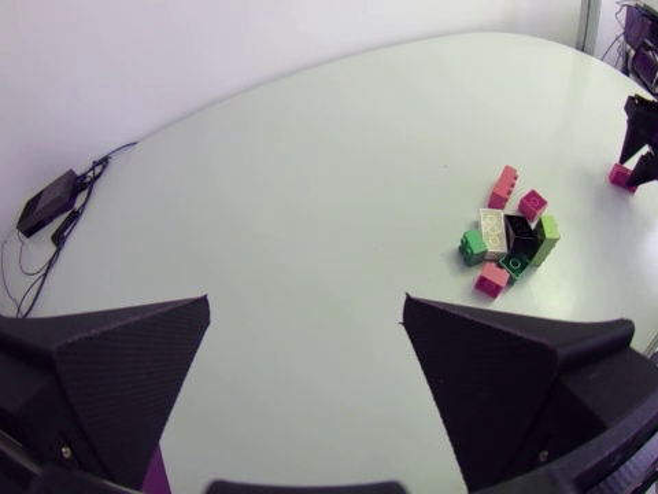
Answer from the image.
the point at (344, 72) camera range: 65.8cm
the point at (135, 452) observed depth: 5.5cm
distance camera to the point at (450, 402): 7.9cm
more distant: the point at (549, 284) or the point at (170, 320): The point at (549, 284)
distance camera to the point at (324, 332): 34.5cm
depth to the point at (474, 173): 42.5cm
